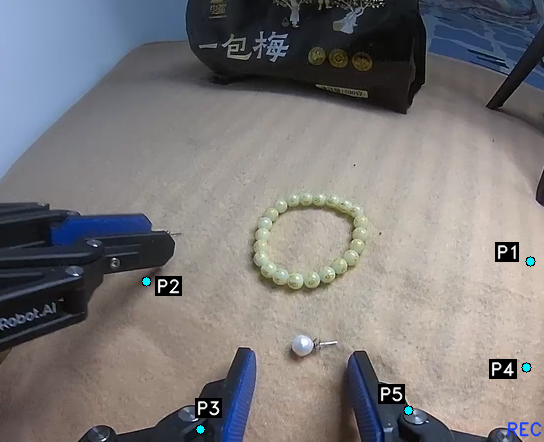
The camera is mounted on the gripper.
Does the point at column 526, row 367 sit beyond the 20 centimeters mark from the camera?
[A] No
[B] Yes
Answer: [A] No
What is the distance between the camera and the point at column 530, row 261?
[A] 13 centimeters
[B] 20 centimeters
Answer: [A] 13 centimeters
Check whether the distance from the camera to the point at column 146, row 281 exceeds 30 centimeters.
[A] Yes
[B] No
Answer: [B] No
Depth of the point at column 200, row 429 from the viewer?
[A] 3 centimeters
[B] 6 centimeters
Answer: [B] 6 centimeters
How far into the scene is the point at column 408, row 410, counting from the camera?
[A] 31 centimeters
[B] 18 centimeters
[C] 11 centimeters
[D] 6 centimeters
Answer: [D] 6 centimeters
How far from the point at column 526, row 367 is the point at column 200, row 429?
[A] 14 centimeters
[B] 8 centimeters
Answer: [A] 14 centimeters
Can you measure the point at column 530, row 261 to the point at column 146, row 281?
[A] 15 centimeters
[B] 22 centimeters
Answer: [B] 22 centimeters
